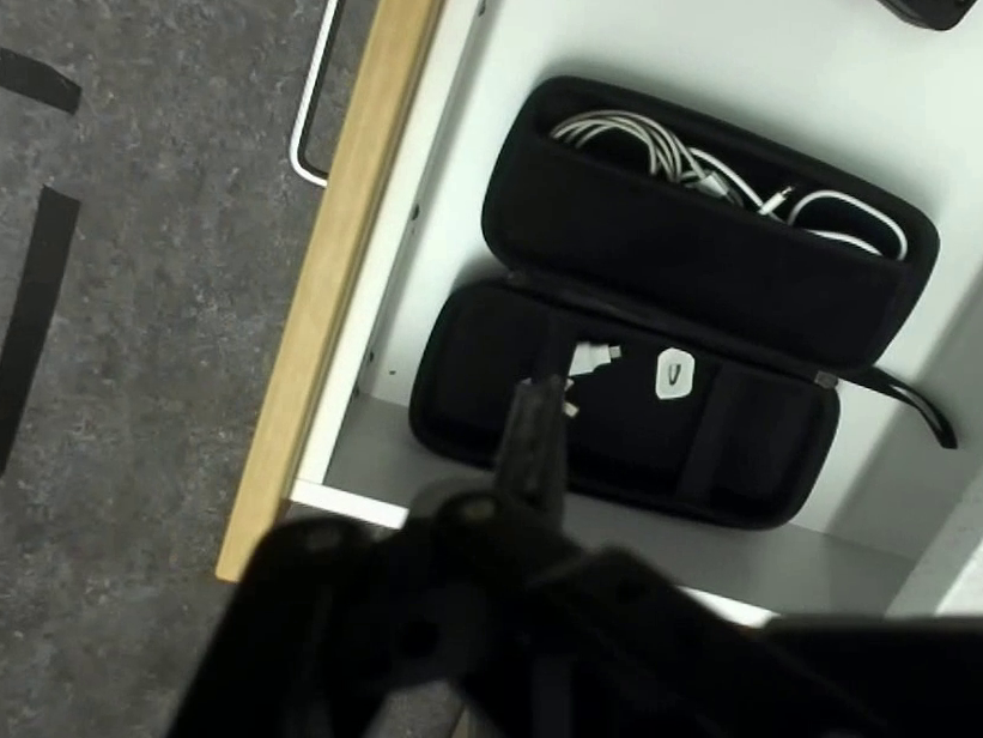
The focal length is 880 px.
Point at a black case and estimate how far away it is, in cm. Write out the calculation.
Pixel: (653, 268)
Edge pixels: (503, 261), (889, 387)
Span in pixels = √((889 − 503)² + (387 − 261)²) = 406 px
Actual span ≈ 23.5 cm
Depth = focal length × actual span / span in pixels = 880 × 23.5 / 406 = 50.9 cm
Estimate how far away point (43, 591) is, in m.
1.345
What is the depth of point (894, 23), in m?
0.443
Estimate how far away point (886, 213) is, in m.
0.470
